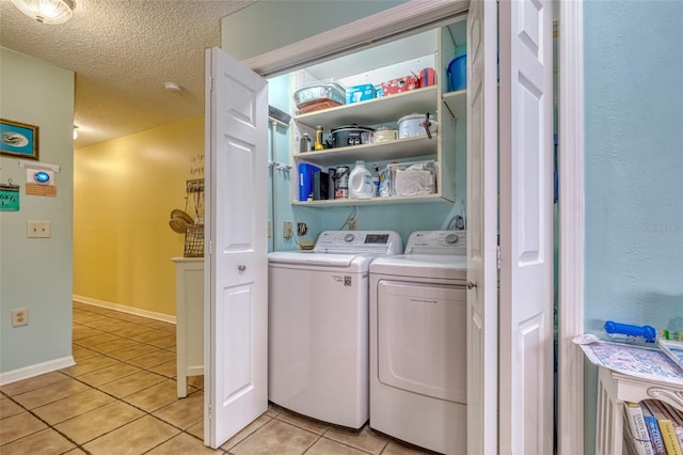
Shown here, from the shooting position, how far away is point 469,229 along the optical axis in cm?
130

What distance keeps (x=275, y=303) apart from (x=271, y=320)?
11 centimetres

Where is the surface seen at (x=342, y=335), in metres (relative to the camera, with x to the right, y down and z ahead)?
(0.00, 0.57, 1.67)

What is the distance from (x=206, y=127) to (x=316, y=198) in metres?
0.97

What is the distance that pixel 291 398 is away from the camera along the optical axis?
6.02 ft

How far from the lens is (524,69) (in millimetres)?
1054

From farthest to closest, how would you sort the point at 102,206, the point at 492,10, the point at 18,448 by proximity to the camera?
the point at 102,206
the point at 18,448
the point at 492,10

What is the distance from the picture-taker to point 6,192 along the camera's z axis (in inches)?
92.2

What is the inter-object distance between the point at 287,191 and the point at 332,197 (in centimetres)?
33

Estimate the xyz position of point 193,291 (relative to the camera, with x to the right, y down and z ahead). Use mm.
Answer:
(-966, 415, 2068)

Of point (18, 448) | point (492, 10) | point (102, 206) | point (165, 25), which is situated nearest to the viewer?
point (492, 10)

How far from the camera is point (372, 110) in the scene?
6.99ft

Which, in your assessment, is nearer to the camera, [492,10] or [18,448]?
[492,10]

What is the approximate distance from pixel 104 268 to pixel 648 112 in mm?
5779

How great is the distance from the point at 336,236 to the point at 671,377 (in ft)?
5.84

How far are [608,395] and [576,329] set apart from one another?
0.24 m

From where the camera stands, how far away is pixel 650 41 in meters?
1.16

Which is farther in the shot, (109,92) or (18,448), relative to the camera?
(109,92)

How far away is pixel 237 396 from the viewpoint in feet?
5.50

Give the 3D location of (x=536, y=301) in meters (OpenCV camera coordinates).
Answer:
(0.70, 0.26, 1.13)

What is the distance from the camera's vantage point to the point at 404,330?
5.08 feet

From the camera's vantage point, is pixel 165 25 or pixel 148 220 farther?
pixel 148 220

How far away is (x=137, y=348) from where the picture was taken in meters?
2.98
